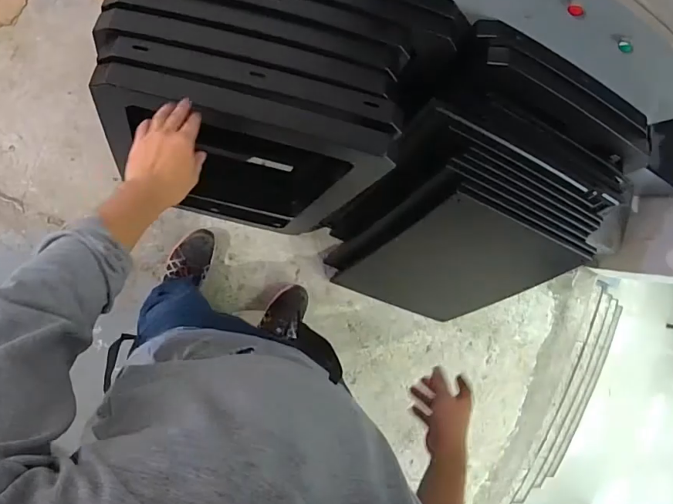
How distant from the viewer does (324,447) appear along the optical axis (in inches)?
12.43

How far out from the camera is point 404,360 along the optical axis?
1544 millimetres

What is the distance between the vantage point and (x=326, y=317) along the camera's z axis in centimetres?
142.8

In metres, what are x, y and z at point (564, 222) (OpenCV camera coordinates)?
(0.519, -0.044, 0.990)

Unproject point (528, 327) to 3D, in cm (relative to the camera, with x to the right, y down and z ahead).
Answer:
(72.4, 30.4, 167.3)

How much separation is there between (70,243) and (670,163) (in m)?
1.70

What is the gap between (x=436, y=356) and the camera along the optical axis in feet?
5.15

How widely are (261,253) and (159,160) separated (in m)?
0.86

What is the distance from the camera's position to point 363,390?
59.41 inches

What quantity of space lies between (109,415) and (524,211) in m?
0.87

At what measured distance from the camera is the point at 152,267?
4.117 feet

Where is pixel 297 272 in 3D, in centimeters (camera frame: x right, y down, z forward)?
(-11.3, 6.0, 138.4)

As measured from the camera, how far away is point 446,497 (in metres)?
0.50

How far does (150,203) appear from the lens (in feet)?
1.58

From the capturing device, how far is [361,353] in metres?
1.50
